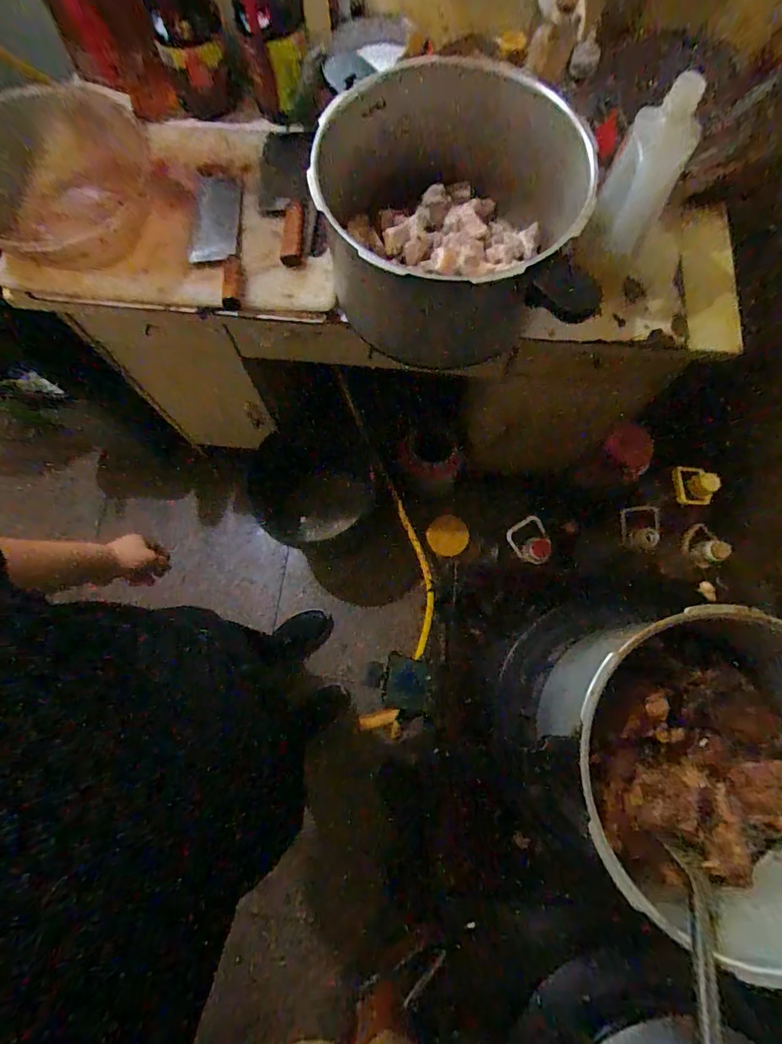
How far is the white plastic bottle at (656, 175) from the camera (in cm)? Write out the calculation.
Opposite edges: (697, 71), (603, 250)
Physical span ≈ 27.7 cm
Span in the image = √((697 - 603)² + (250 - 71)²) = 202 px
Focal length ≈ 450 px
Depth = focal length × physical span / span in the image = 450 × 27.7 / 202 = 61.7 cm
